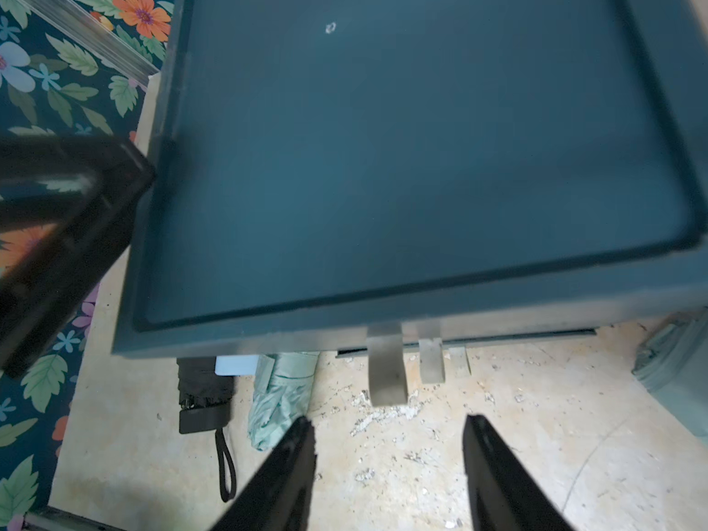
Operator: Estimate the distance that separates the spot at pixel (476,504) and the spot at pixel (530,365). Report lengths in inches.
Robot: Close to 8.4 in.
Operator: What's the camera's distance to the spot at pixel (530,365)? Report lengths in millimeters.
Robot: About 243 mm from the camera.
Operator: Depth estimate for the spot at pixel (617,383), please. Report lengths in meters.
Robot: Looks like 0.215 m.
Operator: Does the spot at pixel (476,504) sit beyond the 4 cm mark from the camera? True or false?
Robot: True.
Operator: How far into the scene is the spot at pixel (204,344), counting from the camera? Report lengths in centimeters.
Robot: I'd estimate 9.3 cm.
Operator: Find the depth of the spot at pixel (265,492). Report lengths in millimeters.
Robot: Somewhere near 72 mm.
